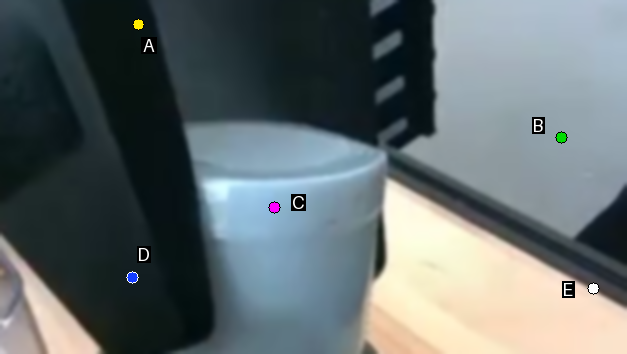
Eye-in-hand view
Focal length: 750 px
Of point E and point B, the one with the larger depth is point B.
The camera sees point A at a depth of 6.2cm.
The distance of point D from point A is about 2.1cm.
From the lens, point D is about 6.3cm away.
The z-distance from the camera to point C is 6.5cm.
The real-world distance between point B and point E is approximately 144.7cm.
